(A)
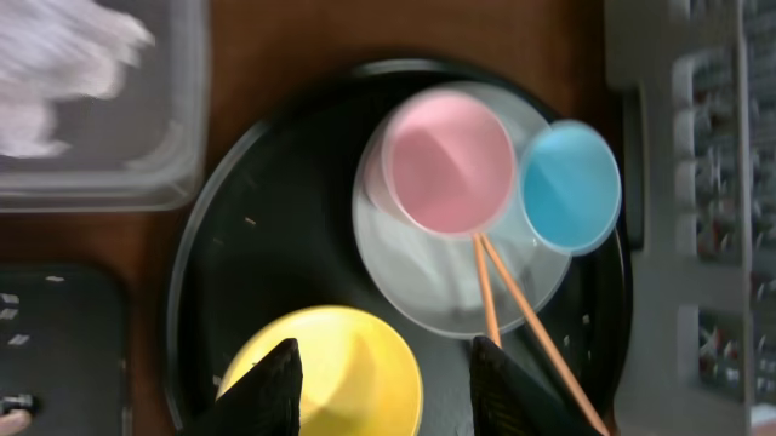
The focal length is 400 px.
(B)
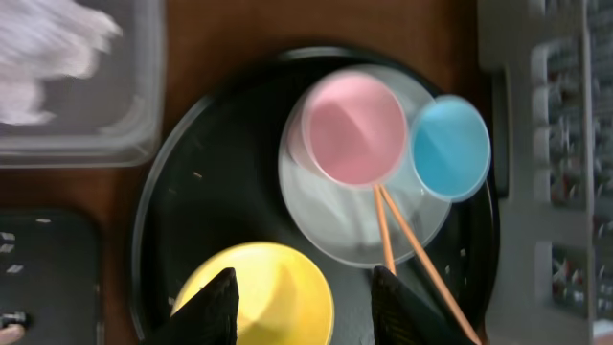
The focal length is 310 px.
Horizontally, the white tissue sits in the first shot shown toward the left.
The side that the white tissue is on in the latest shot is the left.
